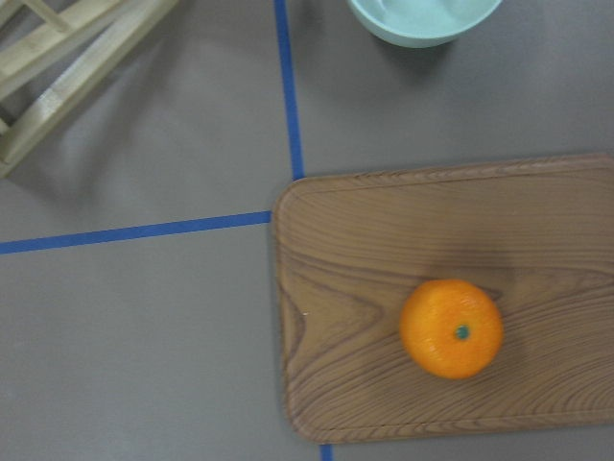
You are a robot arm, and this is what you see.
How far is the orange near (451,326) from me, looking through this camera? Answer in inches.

The camera is 12.3 in from the orange near (451,326).

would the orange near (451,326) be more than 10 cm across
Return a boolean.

False

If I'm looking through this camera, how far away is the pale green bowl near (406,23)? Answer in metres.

Roughly 0.380 m.

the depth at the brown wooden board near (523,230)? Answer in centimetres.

Roughly 36.3 cm.

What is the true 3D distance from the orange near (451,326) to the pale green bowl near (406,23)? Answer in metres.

Approximately 0.253 m.

